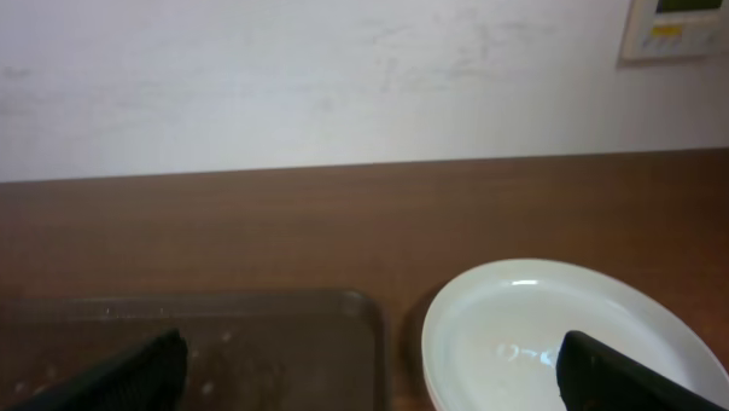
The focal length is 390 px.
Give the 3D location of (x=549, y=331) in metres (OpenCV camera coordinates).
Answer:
(0.147, 0.100, 0.306)

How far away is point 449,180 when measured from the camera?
0.580 m

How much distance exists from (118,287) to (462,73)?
521 millimetres

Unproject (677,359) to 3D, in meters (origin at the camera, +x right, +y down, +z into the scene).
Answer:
(0.216, 0.106, 0.264)

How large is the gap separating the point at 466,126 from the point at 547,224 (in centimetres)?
22.5

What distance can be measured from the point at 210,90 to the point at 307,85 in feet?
0.492

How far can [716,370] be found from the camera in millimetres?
241

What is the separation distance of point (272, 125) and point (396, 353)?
1.436 ft

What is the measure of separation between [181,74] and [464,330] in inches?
21.46

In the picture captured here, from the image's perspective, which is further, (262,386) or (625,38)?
(625,38)

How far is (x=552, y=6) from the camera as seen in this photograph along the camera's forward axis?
0.528 metres

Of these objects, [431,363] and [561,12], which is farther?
[561,12]

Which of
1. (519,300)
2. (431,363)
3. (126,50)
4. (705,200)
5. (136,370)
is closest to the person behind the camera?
(136,370)

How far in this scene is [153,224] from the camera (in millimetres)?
527

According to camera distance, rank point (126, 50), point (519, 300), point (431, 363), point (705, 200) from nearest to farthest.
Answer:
point (431, 363) → point (519, 300) → point (705, 200) → point (126, 50)

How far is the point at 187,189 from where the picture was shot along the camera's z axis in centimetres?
61.8

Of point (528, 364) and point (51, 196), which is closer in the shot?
point (528, 364)

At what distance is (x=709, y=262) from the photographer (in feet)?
1.232

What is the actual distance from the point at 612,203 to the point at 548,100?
0.628 feet

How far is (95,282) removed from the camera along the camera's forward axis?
1.384ft

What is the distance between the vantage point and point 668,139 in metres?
0.608

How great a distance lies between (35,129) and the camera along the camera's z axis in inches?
25.24

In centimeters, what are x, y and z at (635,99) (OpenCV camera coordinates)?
(41.1, -16.0, 58.2)
